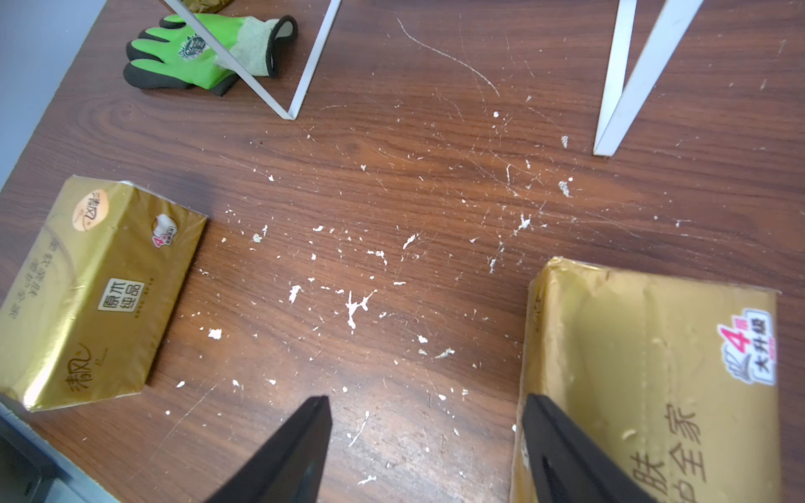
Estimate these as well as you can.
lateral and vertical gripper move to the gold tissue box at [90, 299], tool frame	Left by 25.1 cm; down by 3.6 cm.
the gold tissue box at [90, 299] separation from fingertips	27.7 cm.
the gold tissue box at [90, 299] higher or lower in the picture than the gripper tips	Higher.
